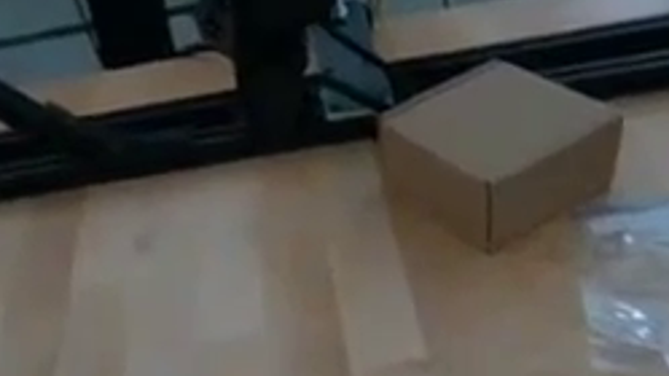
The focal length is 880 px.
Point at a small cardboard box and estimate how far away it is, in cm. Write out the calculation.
Pixel: (501, 141)
Edge pixels: (400, 201), (597, 102)
Apparent span = √((597 - 400)² + (201 - 102)²) = 220 px
True span ≈ 13.0 cm
Depth = focal length × true span / apparent span = 880 × 13.0 / 220 = 52.0 cm
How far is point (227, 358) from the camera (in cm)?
50.3
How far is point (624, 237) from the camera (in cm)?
50.7
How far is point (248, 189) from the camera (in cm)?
62.1
